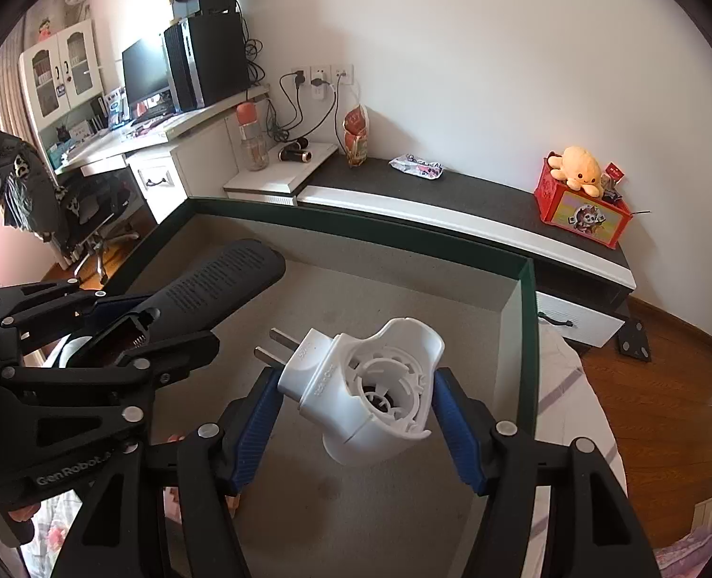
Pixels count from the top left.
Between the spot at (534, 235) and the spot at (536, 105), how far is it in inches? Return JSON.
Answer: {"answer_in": 18.5}
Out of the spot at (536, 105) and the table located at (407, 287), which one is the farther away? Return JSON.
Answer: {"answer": "spot at (536, 105)"}
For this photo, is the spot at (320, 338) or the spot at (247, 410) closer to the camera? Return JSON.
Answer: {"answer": "spot at (247, 410)"}
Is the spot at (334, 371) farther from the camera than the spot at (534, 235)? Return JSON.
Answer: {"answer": false}
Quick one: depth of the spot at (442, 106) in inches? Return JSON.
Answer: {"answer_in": 33.4}
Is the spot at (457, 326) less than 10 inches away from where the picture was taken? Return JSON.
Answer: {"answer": true}
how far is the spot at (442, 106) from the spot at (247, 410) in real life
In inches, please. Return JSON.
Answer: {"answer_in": 42.4}
